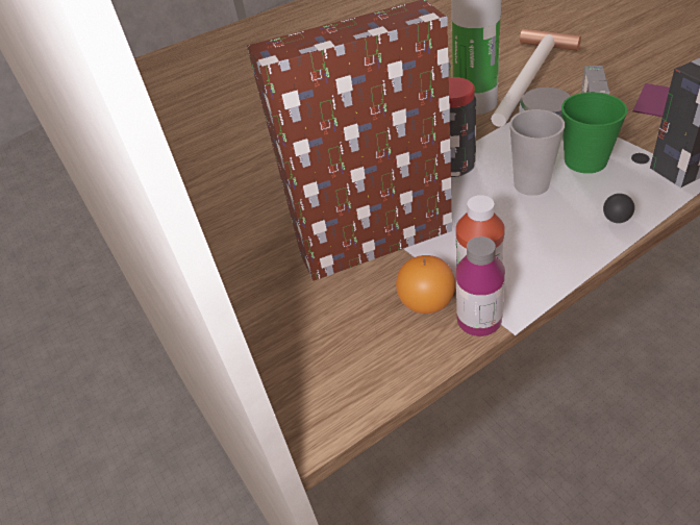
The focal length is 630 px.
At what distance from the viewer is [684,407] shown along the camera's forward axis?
1.630 metres

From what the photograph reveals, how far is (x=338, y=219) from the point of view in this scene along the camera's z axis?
30.19 inches

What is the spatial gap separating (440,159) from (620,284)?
1425 mm

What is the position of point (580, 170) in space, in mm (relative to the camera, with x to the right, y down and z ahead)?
(337, -135, 902)

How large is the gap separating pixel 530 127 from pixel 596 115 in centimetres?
11.8

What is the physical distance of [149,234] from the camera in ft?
1.516

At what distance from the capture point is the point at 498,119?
100.5cm

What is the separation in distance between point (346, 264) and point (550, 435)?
1.069 metres

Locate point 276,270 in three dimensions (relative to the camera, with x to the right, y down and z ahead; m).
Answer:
(-0.096, 0.010, 0.844)

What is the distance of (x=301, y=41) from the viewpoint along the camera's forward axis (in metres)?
0.642

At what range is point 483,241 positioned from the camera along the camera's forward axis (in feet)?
2.171

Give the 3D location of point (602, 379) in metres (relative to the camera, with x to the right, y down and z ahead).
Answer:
(0.707, 0.328, 1.726)

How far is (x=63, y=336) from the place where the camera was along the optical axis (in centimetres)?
212.1

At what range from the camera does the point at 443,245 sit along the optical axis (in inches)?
32.89

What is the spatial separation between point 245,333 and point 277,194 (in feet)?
0.879

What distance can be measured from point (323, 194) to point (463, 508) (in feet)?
3.572

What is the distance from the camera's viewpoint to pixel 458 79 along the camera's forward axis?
876 millimetres
